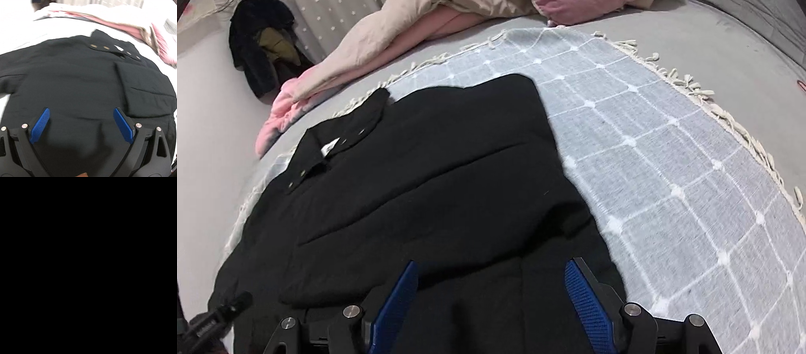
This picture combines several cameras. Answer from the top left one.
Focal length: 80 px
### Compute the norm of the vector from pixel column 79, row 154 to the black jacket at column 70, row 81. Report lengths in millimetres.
About 133 millimetres apart.

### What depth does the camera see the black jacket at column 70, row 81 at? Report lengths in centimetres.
About 16.4 centimetres from the camera.

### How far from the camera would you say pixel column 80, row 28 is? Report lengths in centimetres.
About 39.1 centimetres.

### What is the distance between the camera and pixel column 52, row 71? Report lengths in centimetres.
The depth is 16.7 centimetres.

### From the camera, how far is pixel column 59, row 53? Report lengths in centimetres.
I'd estimate 20.1 centimetres.

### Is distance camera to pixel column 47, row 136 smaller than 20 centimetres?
Yes.

